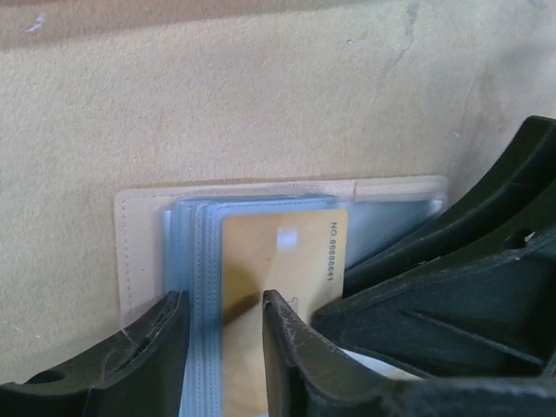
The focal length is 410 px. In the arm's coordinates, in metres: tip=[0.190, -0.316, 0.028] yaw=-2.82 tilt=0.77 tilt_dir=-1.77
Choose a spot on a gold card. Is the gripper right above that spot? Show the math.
Gold card: at (283, 246)
Where the gripper would land: (223, 298)
Offset right in the image ≈ 0.024 m
Offset up in the image ≈ 0.017 m
Image right, in the arm's axes = (cos(yaw), sin(yaw)) = (cos(-2.82), sin(-2.82)) = (-0.949, -0.316)
Image up, in the arm's axes = (-sin(yaw), cos(yaw)) = (0.316, -0.949)
Move = offset right * image right + offset up * image up = 0.024 * (-0.949, -0.316) + 0.017 * (0.316, -0.949) = (-0.017, -0.024) m
Target = tip + move = (0.190, -0.316) + (-0.017, -0.024) = (0.173, -0.340) m
Length of the move = sqrt((-0.017)^2 + (-0.024)^2) = 0.029 m
Lined up (within 0.02 m)? 0.029 >= 0.02, so no
